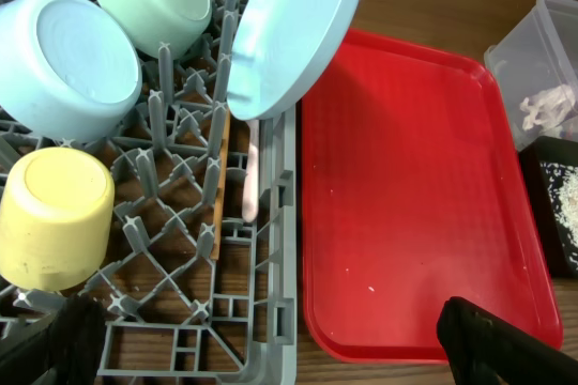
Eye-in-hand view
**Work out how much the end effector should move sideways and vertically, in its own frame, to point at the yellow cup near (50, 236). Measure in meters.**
Left by 0.129m, down by 0.039m

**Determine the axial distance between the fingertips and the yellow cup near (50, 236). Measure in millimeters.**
Approximately 98mm

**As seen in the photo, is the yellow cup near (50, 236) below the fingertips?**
No

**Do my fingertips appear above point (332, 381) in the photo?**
Yes

